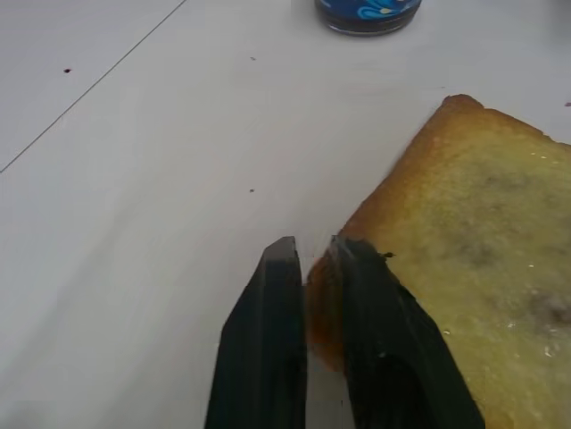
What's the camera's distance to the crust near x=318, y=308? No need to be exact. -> 10 cm
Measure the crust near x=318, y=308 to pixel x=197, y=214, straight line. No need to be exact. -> 8 cm
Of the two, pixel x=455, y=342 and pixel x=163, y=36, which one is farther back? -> pixel x=163, y=36
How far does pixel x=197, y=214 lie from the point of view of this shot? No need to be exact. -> 15 cm
